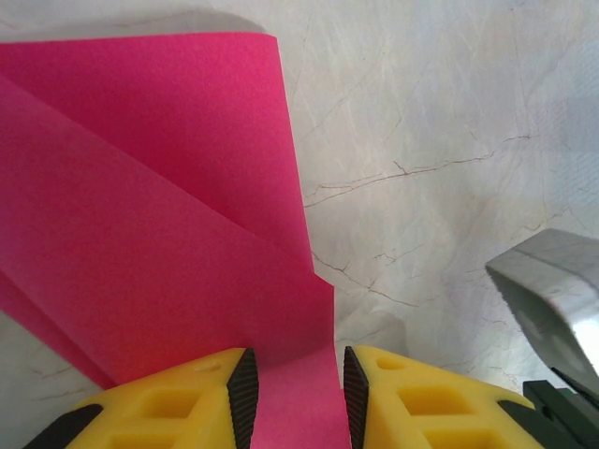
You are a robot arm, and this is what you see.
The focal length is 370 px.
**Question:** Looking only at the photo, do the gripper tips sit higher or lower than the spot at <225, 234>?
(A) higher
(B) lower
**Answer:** B

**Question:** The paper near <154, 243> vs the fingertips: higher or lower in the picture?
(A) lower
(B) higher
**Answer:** B

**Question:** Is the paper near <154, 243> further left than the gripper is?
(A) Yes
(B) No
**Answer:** A

